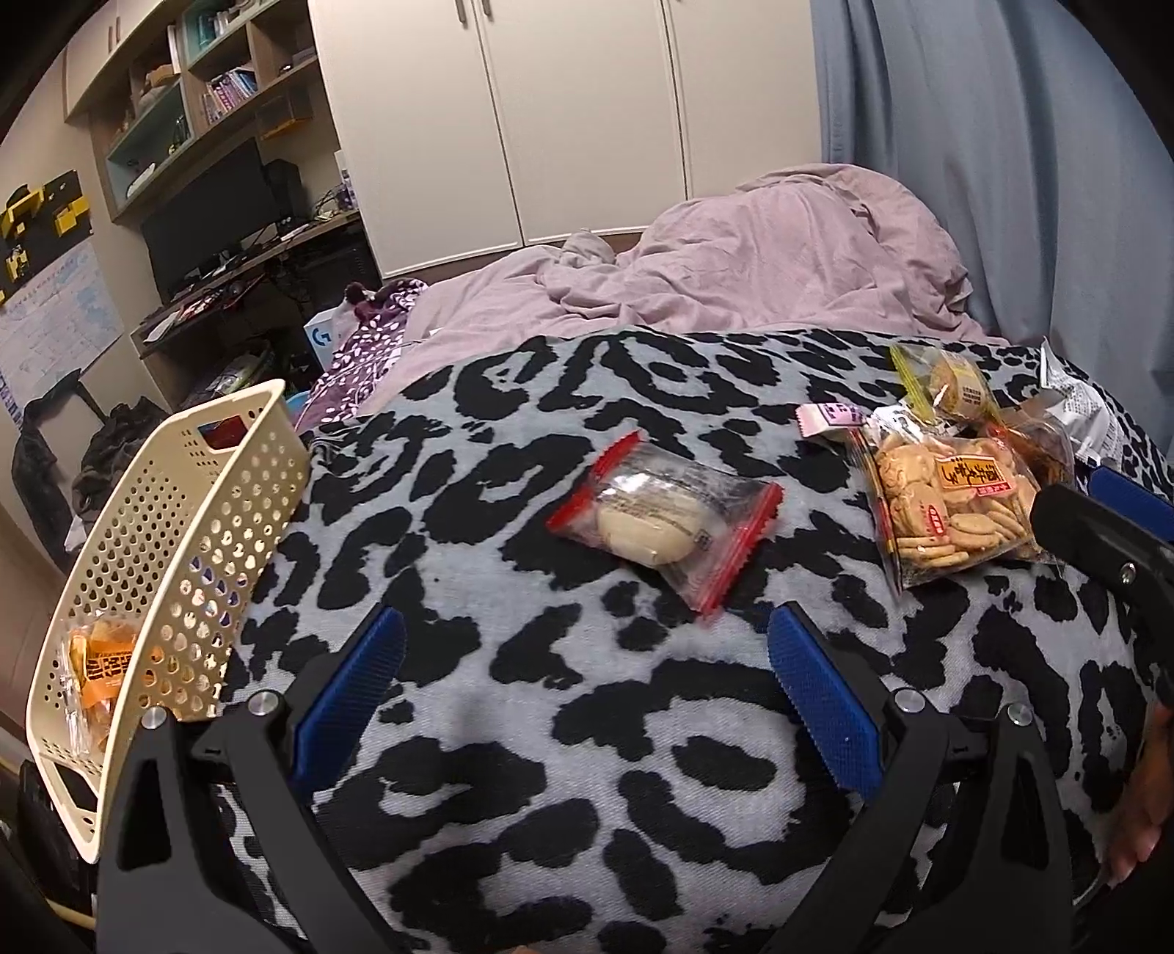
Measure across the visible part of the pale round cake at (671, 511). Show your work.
Physical size ~ 7.0 cm
Endpoints: (591, 465), (749, 556)
Size in the image = sqrt((749 - 591)**2 + (556 - 465)**2) = 182 px
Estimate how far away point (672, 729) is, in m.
0.122
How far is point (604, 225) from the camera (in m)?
1.065
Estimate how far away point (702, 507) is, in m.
0.153
